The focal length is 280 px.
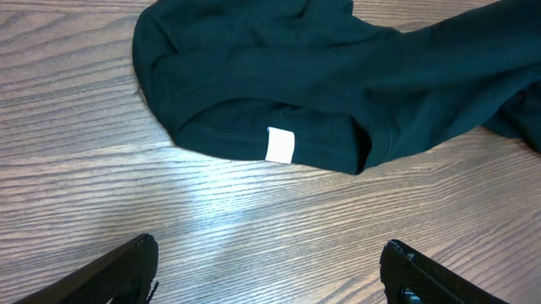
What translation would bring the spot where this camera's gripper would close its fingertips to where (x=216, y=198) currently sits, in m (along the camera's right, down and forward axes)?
(-0.048, 0.007, 0.151)

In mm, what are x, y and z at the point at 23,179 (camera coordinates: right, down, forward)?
(-185, 20, 203)

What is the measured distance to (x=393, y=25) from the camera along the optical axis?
0.35 metres

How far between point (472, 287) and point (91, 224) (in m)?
0.24

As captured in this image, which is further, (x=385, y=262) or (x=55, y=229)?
(x=55, y=229)

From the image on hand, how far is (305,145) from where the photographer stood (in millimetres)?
277

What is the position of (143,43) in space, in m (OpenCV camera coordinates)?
(-0.111, -0.095, 0.236)

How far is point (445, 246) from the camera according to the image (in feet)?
1.05

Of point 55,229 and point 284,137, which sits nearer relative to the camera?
point 55,229

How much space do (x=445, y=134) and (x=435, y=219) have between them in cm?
10.0

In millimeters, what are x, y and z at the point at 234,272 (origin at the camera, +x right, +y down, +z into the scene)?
(-32, 105, 241)

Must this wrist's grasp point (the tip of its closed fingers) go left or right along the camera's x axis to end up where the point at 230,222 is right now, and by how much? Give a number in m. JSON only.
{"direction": "left", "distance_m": 0.036}

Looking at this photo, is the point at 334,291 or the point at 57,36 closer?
the point at 57,36

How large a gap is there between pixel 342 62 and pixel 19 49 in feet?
0.96

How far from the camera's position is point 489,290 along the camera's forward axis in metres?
0.33

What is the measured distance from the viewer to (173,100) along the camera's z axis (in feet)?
0.79

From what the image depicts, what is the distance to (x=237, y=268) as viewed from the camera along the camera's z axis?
24.2cm

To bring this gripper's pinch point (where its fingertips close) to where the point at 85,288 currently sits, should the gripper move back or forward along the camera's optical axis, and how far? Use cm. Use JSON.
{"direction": "back", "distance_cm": 3.5}

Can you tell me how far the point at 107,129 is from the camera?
8.90 inches

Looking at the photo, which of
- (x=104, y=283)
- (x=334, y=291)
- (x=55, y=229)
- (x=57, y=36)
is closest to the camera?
(x=104, y=283)

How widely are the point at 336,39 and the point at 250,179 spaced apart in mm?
187

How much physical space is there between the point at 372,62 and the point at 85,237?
32.2cm

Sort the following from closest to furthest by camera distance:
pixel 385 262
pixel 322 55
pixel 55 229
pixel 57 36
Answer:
pixel 385 262, pixel 55 229, pixel 57 36, pixel 322 55

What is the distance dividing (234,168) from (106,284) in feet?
0.62

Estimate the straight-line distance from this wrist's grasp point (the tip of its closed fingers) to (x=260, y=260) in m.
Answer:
0.17

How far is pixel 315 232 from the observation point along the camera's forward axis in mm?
271

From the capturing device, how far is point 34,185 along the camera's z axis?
8.04 inches
